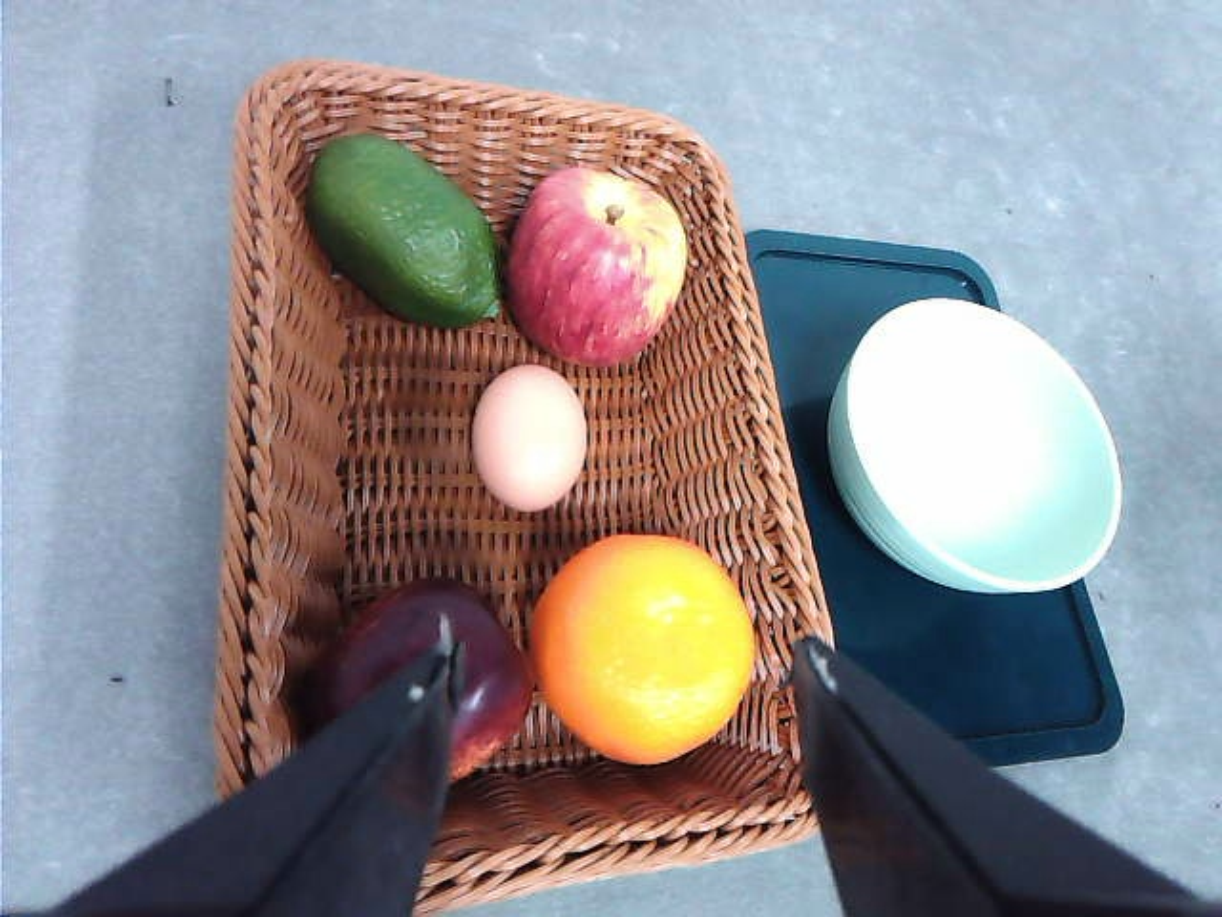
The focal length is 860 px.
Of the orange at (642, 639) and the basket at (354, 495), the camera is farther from the basket.
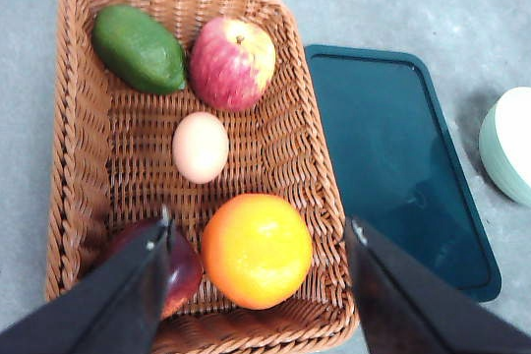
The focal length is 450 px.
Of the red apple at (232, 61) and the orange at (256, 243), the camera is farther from the red apple.
